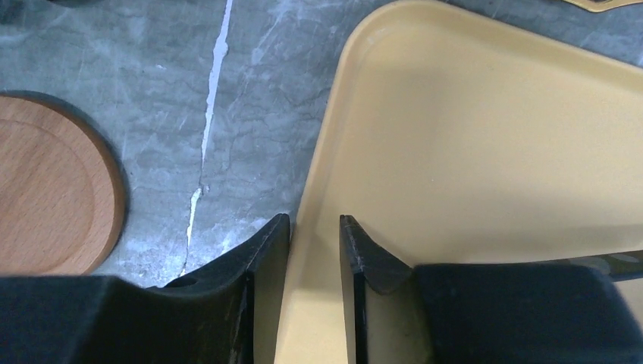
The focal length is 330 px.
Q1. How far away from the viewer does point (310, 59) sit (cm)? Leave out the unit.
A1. 15.2

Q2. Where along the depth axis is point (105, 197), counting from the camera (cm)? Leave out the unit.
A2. 14.7

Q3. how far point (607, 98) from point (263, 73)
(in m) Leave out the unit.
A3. 0.166

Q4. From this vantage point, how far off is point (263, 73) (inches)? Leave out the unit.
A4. 5.9

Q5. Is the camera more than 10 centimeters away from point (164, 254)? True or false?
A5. true

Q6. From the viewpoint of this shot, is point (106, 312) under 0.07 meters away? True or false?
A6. true

